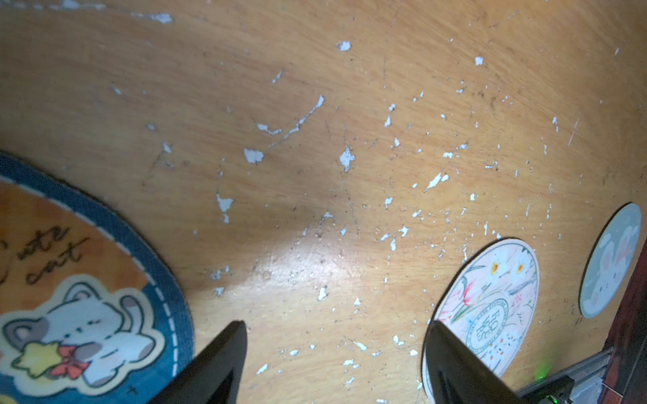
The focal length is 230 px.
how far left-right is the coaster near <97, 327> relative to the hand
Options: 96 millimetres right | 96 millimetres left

96 millimetres left

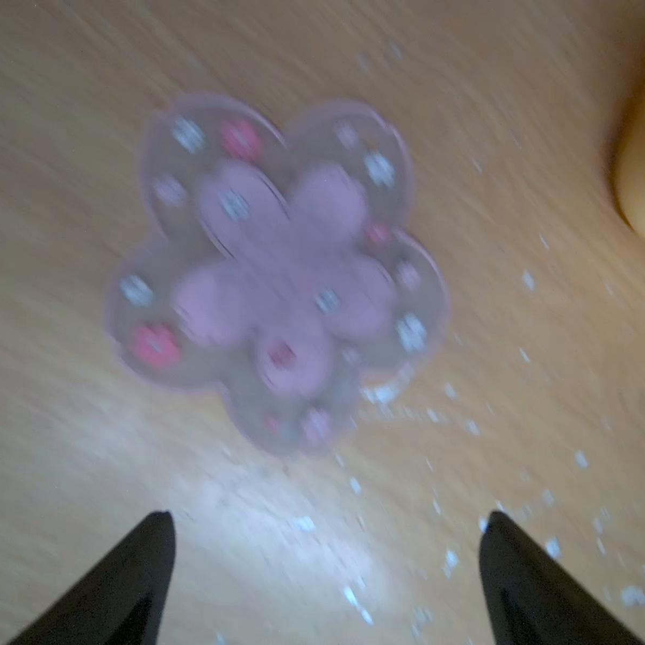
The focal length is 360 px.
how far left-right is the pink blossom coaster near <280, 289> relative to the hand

14 millimetres left.

